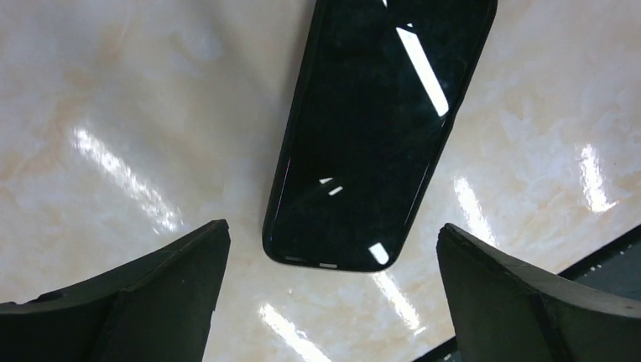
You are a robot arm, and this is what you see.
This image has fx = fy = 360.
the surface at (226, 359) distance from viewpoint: 8.7in
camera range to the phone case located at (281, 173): 6.6in
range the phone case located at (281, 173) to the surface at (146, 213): 2.6in
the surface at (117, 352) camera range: 2.9in
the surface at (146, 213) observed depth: 6.8in
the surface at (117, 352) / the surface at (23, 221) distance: 4.9in
